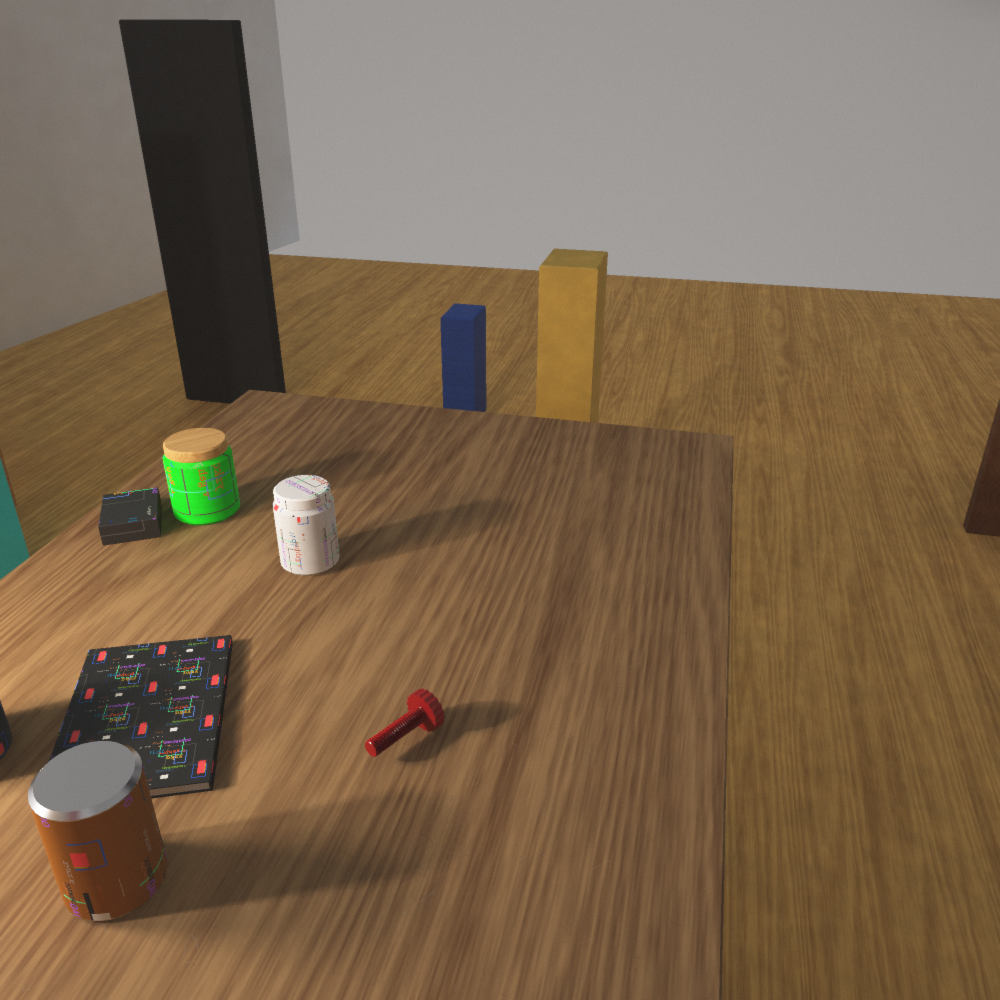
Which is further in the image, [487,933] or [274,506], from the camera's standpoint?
[274,506]

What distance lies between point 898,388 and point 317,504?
3191mm

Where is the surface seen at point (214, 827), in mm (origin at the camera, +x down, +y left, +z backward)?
(264, 230, -719)

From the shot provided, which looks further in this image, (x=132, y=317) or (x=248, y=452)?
(x=132, y=317)

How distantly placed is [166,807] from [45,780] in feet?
0.458

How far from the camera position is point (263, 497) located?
3.967ft

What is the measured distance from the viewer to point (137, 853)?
634 millimetres

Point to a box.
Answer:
(130, 516)

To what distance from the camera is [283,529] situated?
1011 mm

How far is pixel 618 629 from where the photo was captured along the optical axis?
95.1cm

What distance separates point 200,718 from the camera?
2.672 feet

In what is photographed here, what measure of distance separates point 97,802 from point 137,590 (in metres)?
0.449

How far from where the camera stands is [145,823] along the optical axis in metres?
0.637

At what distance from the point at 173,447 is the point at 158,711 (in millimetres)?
393

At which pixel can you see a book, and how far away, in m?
[155,708], 0.826 m

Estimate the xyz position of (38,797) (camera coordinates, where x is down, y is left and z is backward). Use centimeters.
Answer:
(20.1, 31.2, -60.4)

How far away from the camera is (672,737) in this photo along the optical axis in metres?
0.809

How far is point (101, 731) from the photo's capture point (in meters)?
0.800

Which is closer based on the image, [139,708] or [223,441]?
[139,708]
